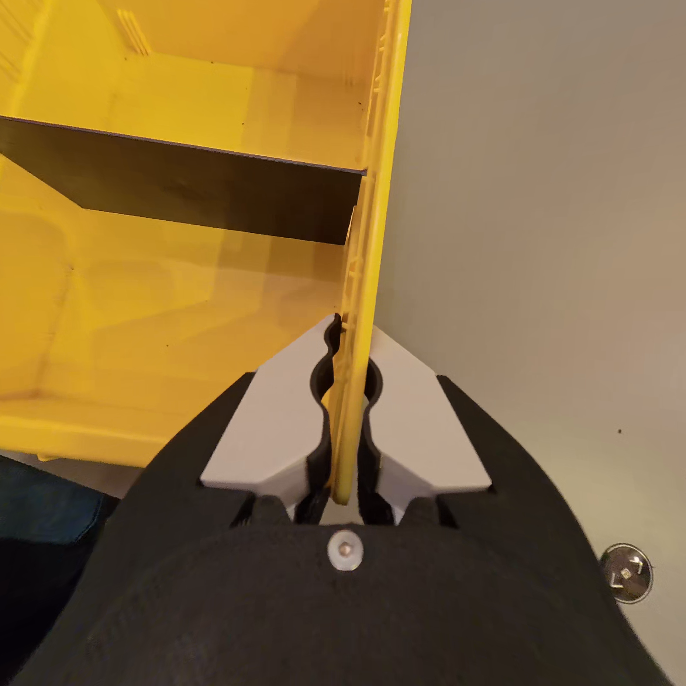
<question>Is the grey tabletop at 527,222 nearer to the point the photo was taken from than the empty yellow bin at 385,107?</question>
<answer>nope</answer>
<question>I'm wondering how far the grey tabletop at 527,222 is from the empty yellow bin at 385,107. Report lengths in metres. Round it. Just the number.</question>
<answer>0.16</answer>
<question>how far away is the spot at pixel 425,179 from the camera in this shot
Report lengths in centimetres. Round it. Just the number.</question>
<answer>22</answer>
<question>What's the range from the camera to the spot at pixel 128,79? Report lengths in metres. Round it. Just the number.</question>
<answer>0.22</answer>
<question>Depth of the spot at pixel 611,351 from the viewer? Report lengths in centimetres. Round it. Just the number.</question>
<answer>21</answer>
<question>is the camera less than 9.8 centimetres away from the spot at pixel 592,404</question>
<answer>nope</answer>
